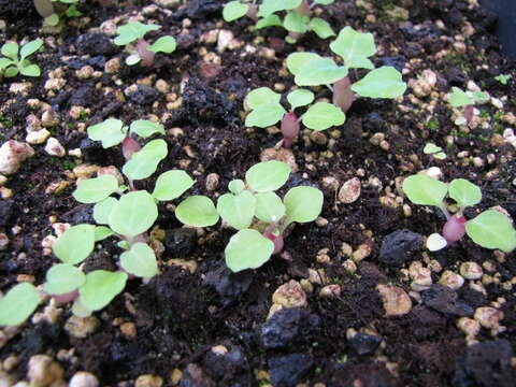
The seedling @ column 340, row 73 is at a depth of 6 inches.
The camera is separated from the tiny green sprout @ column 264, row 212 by 6 inches.
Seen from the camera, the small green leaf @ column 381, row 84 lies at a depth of 6 inches.
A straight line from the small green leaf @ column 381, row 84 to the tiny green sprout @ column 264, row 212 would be 2 inches long.
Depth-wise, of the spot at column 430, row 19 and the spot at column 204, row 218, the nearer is the spot at column 204, row 218.
